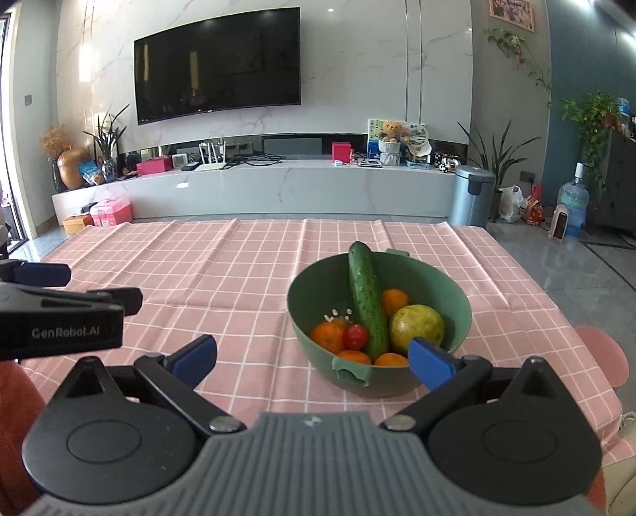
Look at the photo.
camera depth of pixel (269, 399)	27.9 cm
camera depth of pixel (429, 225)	67.5 cm
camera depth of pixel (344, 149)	179.1 cm
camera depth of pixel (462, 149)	182.2 cm
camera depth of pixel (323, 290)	37.1 cm
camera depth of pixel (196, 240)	61.1 cm
